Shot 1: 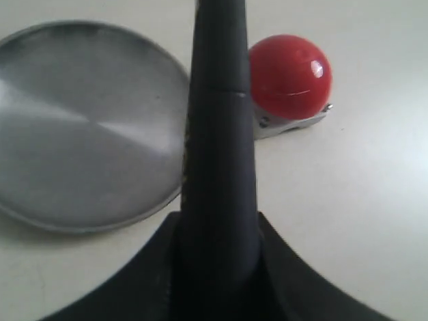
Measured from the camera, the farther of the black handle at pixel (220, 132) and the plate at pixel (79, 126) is the plate.
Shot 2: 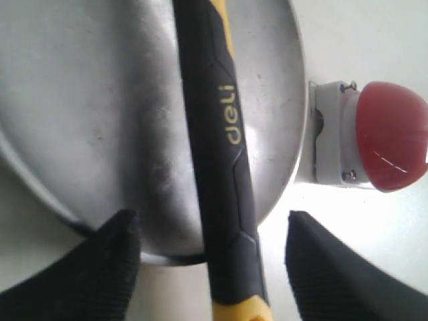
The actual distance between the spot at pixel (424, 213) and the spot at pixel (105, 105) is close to 21.2 inches.
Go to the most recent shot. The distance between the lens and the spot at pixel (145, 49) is 6.4 inches.
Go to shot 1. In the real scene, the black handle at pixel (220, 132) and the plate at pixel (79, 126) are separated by 9.4 inches, point to point.
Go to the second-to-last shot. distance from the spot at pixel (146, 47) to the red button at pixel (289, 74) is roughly 5.7 inches
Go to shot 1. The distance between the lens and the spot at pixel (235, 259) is 3.4 inches.
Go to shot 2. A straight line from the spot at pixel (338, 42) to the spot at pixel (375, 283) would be 11.5 inches long.
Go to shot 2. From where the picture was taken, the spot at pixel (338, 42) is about 12.6 inches away.
